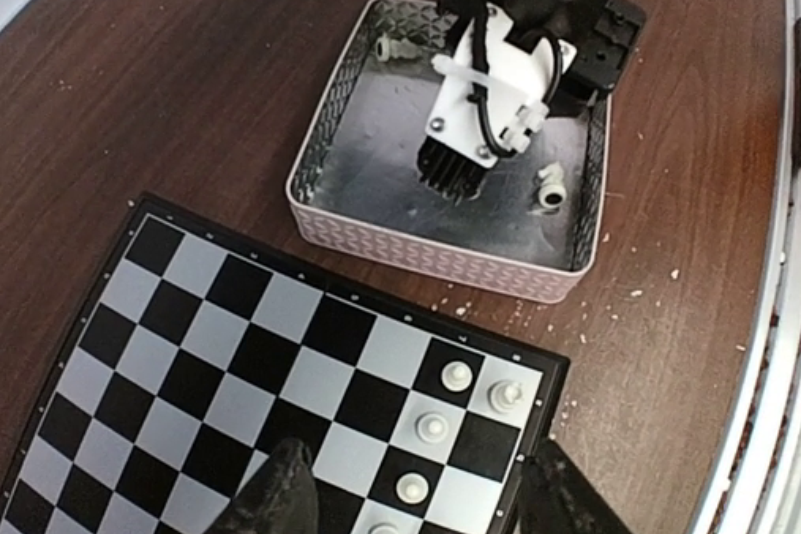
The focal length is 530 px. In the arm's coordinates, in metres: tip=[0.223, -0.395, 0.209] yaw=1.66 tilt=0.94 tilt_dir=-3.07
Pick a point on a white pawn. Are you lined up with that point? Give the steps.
White pawn: pixel (504, 392)
Where the gripper would land if it went straight down: (409, 467)
Error right in the picture: about 0.050 m
Error up in the picture: about 0.039 m
Picture right, in the arm's axes = (cos(yaw), sin(yaw)) = (cos(1.66), sin(1.66)) = (-0.089, 0.996)
Picture up, in the arm's axes = (-sin(yaw), cos(yaw)) = (-0.996, -0.089)
Move = error right * picture right + error up * picture up = 0.050 * (-0.089, 0.996) + 0.039 * (-0.996, -0.089) = (-0.043, 0.046) m
New position = tip + move = (0.223, -0.395) + (-0.043, 0.046) = (0.180, -0.349) m
Distance to move = sqrt((-0.043)^2 + 0.046^2) = 0.063 m
Lined up (within 0.02 m)? 0.063 >= 0.02, so no
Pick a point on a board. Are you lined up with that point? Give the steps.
Board: pixel (214, 348)
Where the gripper would land if it went straight down: (409, 467)
Error right in the picture: about -0.108 m
Error up in the picture: about 0.058 m
Picture right, in the arm's axes = (cos(yaw), sin(yaw)) = (cos(1.66), sin(1.66)) = (-0.089, 0.996)
Picture up, in the arm's axes = (-sin(yaw), cos(yaw)) = (-0.996, -0.089)
Move = error right * picture right + error up * picture up = -0.108 * (-0.089, 0.996) + 0.058 * (-0.996, -0.089) = (-0.048, -0.113) m
New position = tip + move = (0.223, -0.395) + (-0.048, -0.113) = (0.175, -0.508) m
Distance to move = sqrt((-0.048)^2 + (-0.113)^2) = 0.123 m
Lined up (within 0.02 m)? 0.123 >= 0.02, so no
